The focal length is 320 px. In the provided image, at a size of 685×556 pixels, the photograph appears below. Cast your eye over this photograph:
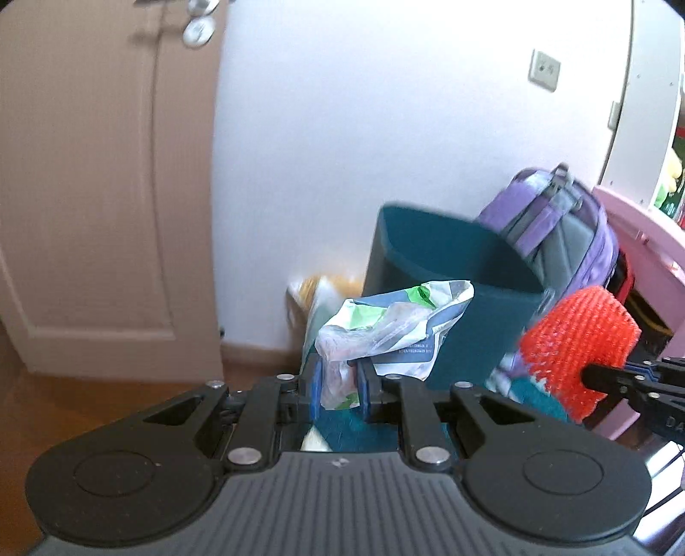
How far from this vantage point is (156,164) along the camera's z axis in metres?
0.526

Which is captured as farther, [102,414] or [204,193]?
[102,414]

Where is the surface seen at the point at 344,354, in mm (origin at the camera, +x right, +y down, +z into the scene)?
(2, 29, 132)

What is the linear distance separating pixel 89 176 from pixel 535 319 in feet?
2.994

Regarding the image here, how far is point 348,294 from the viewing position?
0.763m

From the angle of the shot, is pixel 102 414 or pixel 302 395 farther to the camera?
pixel 102 414

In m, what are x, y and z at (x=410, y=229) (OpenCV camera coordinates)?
(0.116, -0.090, 0.510)

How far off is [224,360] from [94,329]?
447mm

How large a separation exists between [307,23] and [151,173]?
1.430 feet

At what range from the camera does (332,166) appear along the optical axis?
67.1cm

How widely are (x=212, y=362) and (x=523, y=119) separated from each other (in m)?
1.058

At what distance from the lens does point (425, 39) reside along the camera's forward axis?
1.636 ft

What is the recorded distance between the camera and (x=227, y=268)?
2.676ft

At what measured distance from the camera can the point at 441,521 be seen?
0.131ft

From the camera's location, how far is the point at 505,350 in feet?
1.260

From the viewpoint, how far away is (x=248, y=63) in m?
0.525

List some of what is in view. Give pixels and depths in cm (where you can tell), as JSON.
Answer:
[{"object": "white wall", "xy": [364, 128], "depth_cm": 62.2}, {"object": "dark teal bin", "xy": [450, 274]}]

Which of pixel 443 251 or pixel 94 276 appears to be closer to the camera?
pixel 443 251
